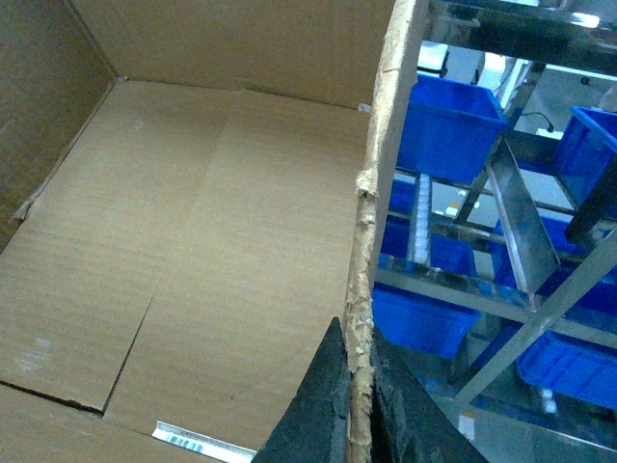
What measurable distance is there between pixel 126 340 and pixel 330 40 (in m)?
0.262

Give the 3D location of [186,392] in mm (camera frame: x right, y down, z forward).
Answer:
(-83, 100, 254)

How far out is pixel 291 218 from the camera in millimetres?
307

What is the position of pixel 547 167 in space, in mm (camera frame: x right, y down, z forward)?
(714, -224, 1173)

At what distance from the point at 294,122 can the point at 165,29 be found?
0.132 m

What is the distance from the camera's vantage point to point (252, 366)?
0.260m

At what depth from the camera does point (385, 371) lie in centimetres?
7.5

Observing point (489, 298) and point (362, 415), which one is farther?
point (489, 298)

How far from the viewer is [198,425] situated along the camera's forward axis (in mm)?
245

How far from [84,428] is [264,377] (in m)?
0.109

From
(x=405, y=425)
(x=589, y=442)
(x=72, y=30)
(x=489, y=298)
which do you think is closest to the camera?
(x=405, y=425)

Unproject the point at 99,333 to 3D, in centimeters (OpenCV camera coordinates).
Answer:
(-15.1, 6.6, 27.4)

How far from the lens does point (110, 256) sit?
0.992 ft

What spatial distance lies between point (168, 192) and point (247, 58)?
0.435 ft

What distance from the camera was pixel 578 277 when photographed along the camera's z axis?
577 millimetres

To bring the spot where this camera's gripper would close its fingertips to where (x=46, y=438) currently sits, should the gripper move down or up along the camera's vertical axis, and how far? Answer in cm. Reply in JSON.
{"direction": "down", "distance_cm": 8.5}

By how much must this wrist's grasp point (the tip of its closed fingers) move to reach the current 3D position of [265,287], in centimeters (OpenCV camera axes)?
(-4.4, 1.2, 18.2)

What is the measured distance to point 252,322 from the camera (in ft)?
0.894

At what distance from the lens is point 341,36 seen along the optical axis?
0.279 meters

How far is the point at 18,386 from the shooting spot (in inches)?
10.16

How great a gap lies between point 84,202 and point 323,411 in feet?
1.087

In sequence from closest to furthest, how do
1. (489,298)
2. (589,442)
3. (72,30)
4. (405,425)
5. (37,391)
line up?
(405,425) → (37,391) → (72,30) → (489,298) → (589,442)

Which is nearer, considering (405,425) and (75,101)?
(405,425)

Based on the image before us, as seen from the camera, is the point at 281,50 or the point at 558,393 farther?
the point at 558,393

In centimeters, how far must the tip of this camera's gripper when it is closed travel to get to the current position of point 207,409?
18.8

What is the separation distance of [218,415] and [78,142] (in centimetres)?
27.7

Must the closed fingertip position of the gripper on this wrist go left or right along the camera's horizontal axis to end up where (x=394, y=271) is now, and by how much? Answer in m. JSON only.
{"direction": "right", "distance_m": 0.133}
